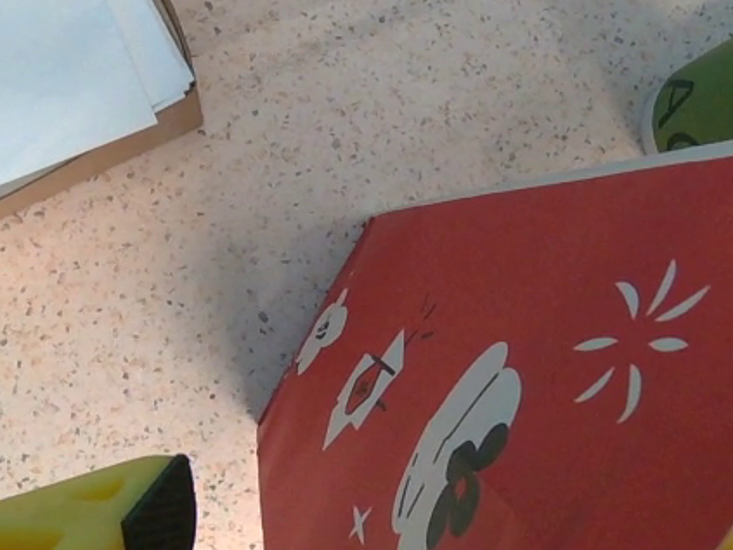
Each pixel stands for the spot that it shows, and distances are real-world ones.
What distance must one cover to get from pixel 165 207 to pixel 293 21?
0.103 m

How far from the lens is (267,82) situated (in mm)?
301

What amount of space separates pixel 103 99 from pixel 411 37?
15.0 cm

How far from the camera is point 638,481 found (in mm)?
69

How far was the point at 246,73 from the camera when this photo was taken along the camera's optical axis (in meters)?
0.299

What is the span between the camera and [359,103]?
1.017 ft

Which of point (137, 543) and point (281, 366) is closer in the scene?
point (137, 543)

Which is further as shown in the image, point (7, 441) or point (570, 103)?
point (570, 103)

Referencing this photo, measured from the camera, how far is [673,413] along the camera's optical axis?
0.230 ft

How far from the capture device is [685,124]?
299 millimetres

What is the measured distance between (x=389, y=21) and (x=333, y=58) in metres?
0.032

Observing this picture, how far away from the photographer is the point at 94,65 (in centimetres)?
22.8

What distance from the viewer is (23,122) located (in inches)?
8.84

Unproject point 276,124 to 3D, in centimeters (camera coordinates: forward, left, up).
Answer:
(30.3, 4.1, 6.9)

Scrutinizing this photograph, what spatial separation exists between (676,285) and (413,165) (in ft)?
0.794

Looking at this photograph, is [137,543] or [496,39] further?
[496,39]

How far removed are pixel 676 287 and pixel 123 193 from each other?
25.7 cm

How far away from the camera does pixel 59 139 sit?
0.745ft

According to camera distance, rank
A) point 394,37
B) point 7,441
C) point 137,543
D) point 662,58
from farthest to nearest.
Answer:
point 662,58
point 394,37
point 7,441
point 137,543

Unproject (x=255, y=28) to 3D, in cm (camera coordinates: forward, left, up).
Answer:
(30.0, 5.0, 11.2)

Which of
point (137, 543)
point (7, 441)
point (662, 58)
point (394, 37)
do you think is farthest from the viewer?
point (662, 58)

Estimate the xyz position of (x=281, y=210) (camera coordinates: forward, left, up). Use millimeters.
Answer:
(304, 39, 29)
